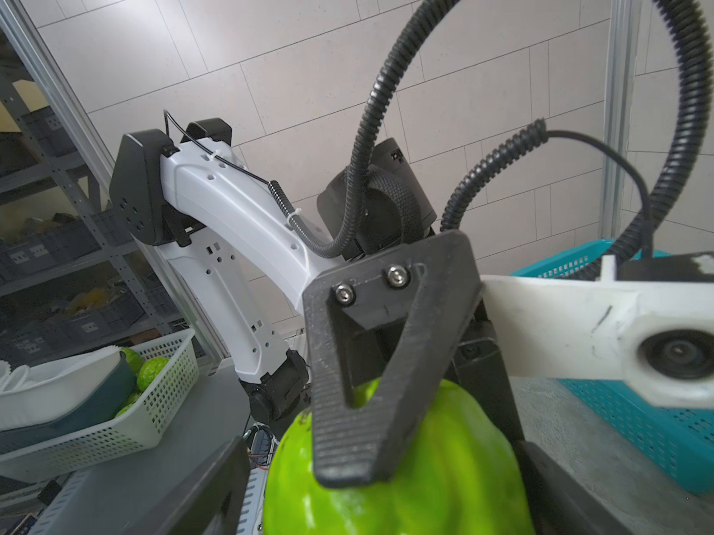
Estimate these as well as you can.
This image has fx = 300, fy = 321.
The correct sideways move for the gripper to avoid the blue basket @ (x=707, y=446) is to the left.
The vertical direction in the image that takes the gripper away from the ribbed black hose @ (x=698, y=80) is down.
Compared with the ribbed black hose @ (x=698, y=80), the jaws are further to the left in the image.
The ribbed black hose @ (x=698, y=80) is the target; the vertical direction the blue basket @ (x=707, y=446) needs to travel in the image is up.
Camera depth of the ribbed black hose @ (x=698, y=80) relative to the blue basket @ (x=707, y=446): closer.
